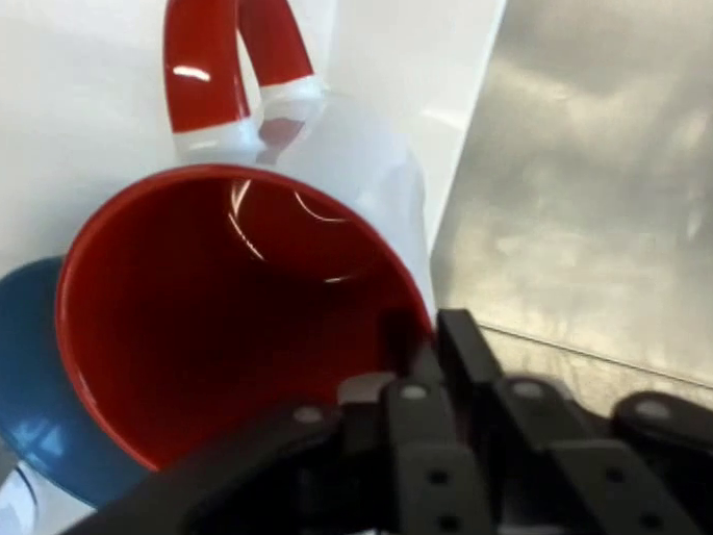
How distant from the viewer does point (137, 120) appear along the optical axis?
0.356 m

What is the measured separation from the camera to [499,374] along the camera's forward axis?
139 millimetres

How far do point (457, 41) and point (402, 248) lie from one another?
17.5cm

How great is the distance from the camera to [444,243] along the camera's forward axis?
21.82 inches

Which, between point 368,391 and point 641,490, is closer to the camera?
point 641,490

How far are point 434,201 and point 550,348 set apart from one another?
297 millimetres

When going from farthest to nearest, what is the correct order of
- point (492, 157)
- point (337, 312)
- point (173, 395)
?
point (492, 157) > point (337, 312) > point (173, 395)

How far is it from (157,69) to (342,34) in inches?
3.51

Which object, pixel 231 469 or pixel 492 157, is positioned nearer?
pixel 231 469

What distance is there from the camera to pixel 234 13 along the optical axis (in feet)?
0.542

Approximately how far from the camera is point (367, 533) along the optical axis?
13.5 cm

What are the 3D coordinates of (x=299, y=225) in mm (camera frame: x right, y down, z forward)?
(-18, -13, 237)

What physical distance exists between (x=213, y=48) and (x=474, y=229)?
15.90 inches

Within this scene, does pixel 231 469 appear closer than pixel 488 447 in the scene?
Yes

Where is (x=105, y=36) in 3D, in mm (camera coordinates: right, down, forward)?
(-113, -104, 335)

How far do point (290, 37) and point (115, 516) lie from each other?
0.151 metres

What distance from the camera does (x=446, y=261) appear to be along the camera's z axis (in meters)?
0.565

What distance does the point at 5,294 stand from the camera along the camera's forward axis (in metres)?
0.342

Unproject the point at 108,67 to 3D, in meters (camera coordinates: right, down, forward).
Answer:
(-0.114, -0.093, 0.344)

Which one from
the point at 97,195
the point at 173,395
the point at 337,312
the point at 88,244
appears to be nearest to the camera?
the point at 88,244

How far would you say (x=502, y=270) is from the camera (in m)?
0.569

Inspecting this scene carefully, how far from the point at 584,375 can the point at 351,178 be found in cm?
48.2

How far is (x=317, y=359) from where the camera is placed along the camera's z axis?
221 mm
